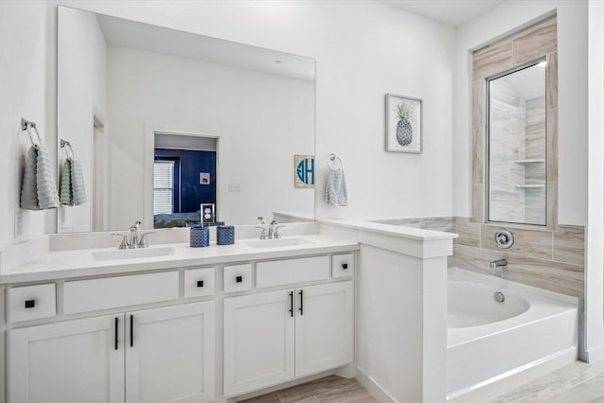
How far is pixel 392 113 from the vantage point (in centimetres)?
286

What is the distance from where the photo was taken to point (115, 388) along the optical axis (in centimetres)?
153

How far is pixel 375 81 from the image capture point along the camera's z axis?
281cm

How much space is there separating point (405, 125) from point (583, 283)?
1.72 metres

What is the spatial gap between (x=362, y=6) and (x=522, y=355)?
2772mm

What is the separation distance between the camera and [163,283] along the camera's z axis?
63.6 inches

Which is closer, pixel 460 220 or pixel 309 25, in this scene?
pixel 309 25

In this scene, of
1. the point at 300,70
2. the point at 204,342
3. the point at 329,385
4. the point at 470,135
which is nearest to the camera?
the point at 204,342

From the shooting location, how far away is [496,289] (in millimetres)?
2755

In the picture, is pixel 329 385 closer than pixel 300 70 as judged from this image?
Yes

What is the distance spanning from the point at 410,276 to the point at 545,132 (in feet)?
6.06

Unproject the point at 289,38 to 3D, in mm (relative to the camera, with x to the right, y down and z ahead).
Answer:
(-94, -1197, 2451)

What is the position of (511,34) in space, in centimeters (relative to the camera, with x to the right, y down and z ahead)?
(176, -140, 280)

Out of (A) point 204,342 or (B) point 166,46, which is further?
(B) point 166,46

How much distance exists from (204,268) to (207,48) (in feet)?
4.72

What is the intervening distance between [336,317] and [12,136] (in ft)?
6.18

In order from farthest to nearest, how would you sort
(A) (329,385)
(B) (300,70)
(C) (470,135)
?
(C) (470,135) > (B) (300,70) > (A) (329,385)

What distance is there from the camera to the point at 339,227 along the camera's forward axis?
2334 millimetres

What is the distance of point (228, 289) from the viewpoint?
5.79 feet

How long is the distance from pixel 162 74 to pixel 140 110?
0.27 m

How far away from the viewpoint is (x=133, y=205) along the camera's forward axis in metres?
2.03

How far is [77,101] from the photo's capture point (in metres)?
1.90

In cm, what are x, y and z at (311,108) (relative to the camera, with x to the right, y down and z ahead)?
(8, -70, 253)
